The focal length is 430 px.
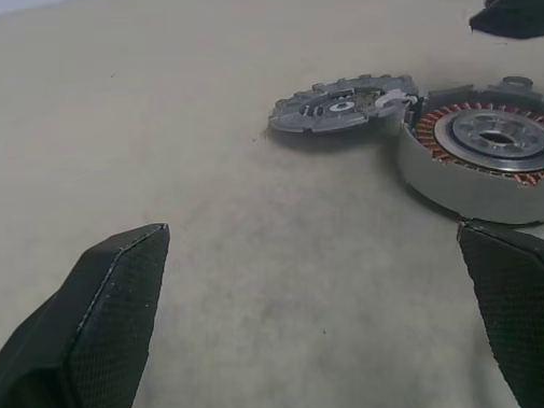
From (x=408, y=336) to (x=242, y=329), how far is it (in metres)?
0.050

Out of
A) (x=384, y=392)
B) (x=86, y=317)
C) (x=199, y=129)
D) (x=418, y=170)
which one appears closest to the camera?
(x=86, y=317)

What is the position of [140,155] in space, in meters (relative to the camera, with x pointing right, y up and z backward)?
(-0.065, 0.024, -0.210)

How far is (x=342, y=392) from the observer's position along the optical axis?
0.114 meters

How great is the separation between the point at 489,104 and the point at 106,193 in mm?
177

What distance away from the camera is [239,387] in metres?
0.116

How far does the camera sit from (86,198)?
18.6 cm

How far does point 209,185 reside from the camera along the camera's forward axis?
7.41 inches

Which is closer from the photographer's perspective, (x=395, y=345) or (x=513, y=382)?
(x=513, y=382)

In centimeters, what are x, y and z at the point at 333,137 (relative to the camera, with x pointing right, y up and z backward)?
(3.1, 3.4, -21.4)

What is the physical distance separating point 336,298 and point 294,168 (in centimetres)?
7.5

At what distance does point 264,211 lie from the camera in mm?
173

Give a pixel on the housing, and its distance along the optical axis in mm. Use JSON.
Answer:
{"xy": [503, 160], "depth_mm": 158}

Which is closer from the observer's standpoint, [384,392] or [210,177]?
[384,392]

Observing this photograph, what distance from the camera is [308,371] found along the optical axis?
0.390 feet

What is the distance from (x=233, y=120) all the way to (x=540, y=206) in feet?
0.492

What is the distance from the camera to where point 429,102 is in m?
0.192

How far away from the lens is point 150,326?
0.294 ft
